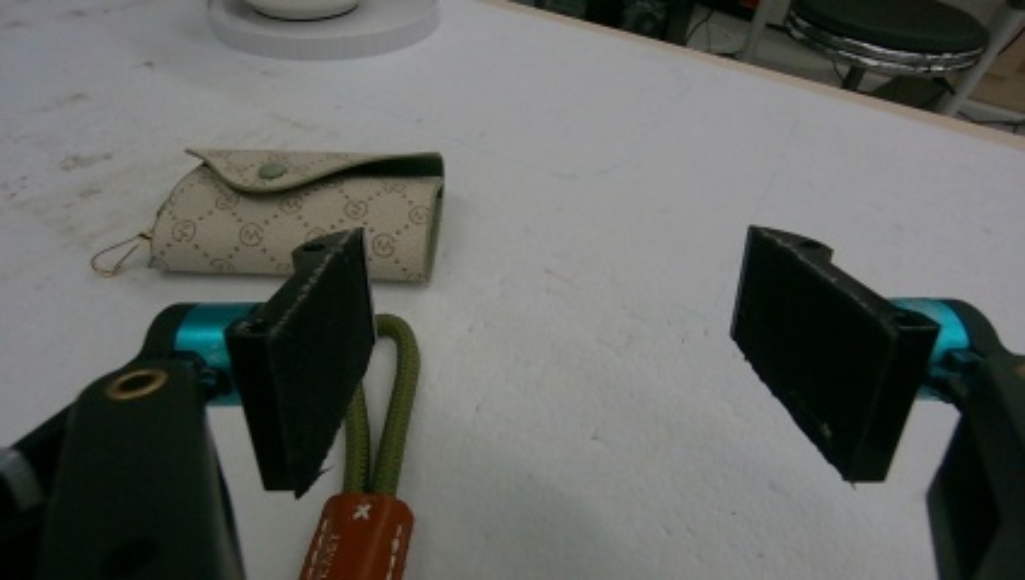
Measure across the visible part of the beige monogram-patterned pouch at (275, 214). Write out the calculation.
Real span ≈ 10.2 cm
Endpoints: (158, 213), (439, 217)
Span in pixels = √((439 − 158)² + (217 − 213)²) = 281 px
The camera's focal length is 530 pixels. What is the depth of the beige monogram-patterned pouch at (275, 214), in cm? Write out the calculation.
Distance = focal length × real span / span in pixels = 530 × 10.2 / 281 = 19.2 cm
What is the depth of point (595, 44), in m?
0.392
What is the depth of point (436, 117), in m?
0.301
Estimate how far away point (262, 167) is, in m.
0.199
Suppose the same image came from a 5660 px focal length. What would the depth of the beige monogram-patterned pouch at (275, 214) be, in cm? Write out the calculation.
Distance = focal length × real span / span in pixels = 5660 × 10.2 / 281 = 205.5 cm
